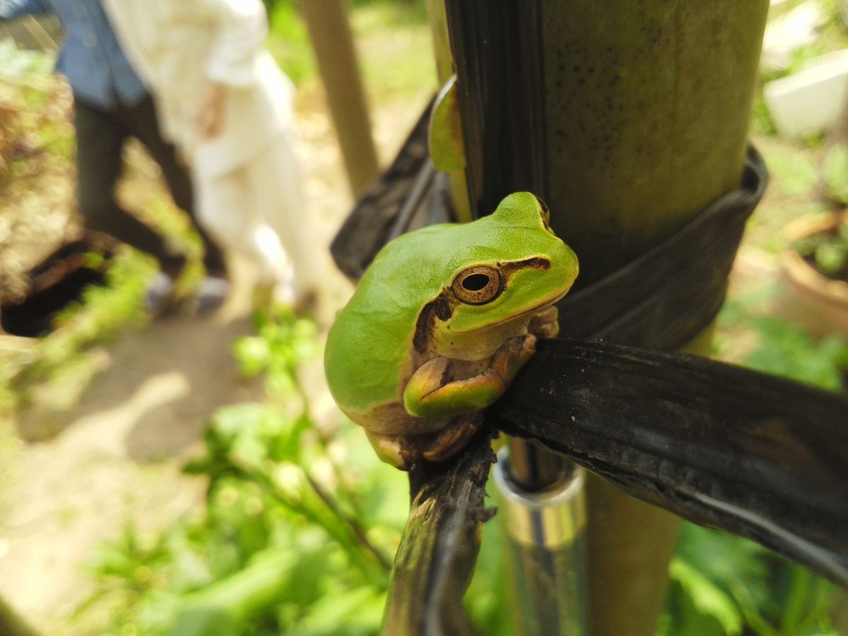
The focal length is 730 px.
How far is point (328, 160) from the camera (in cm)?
412.0
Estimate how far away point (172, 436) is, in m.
2.475
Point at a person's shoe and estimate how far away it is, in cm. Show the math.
Position in the image: (165, 289)
Opposite edges: (152, 316), (179, 257)
Size in the image = √((179 − 152)² + (316 − 257)²) = 65 px
Actual size ≈ 27.5 cm
Distance = focal length × actual size / size in the image = 730 × 27.5 / 65 = 308.8 cm
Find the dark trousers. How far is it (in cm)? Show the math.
Position in the image: (107, 169)
Opposite edges: (77, 100), (211, 273)
Size in the image = √((211 − 77)² + (273 − 100)²) = 219 px
Actual size ≈ 74.3 cm
Distance = focal length × actual size / size in the image = 730 × 74.3 / 219 = 247.7 cm
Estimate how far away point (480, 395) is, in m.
0.616
